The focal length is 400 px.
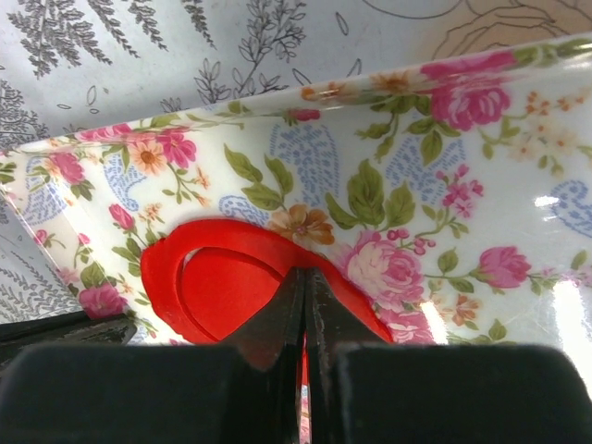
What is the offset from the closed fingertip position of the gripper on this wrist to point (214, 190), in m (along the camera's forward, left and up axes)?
(0.000, 0.034, 0.032)

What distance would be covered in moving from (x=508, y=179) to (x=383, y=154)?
3.4 centimetres

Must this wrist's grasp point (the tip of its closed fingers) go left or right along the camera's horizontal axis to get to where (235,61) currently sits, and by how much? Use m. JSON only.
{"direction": "left", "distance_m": 0.022}

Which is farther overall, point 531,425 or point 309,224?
point 309,224

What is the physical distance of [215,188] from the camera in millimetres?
148

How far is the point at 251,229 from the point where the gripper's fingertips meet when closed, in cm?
2.7

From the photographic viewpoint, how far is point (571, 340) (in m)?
0.121

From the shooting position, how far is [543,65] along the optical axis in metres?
0.086

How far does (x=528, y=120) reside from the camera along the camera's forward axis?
94 millimetres

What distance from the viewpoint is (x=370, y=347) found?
0.034 meters

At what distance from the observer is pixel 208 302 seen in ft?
0.608

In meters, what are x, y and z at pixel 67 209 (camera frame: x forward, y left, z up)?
(0.197, 0.111, 0.006)

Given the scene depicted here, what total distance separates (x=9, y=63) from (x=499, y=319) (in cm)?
20.5

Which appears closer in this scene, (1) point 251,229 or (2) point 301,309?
(2) point 301,309

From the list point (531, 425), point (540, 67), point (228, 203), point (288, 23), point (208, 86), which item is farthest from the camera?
point (228, 203)

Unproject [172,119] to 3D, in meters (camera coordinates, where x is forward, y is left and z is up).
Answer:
(0.133, 0.040, 0.034)

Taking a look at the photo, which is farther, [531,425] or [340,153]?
[340,153]

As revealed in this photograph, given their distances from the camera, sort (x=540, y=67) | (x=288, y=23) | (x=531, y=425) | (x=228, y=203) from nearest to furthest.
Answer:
(x=531, y=425)
(x=540, y=67)
(x=288, y=23)
(x=228, y=203)

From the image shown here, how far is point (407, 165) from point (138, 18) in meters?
0.095

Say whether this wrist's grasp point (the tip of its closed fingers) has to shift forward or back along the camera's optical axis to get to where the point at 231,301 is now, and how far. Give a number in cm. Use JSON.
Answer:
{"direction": "forward", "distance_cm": 2.9}

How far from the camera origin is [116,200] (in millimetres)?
177

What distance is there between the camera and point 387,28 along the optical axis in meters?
0.099

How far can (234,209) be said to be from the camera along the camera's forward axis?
0.150m

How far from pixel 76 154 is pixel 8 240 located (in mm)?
116

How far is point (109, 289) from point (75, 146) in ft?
0.289

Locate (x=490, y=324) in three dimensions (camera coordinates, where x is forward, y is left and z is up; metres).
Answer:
(0.129, -0.064, -0.034)

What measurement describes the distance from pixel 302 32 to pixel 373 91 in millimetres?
26
